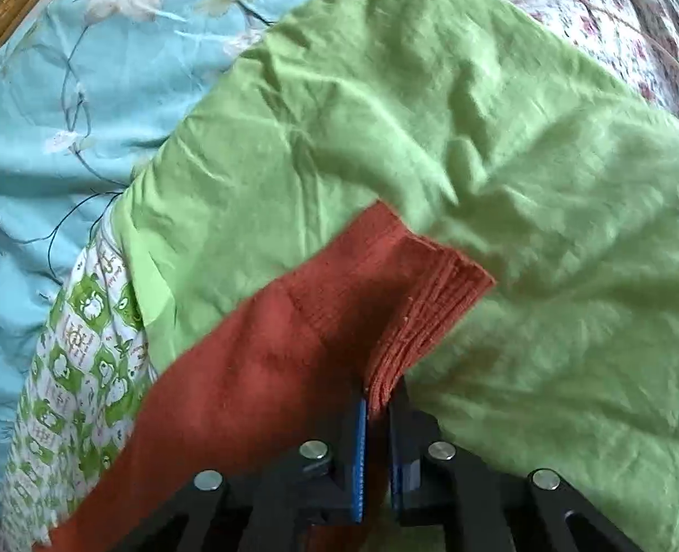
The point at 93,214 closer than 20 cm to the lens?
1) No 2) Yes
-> 1
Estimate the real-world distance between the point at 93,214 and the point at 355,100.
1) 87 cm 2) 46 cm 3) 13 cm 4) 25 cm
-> 4
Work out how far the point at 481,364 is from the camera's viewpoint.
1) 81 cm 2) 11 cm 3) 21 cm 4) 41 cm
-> 2
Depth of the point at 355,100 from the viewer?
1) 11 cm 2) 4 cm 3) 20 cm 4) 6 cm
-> 3
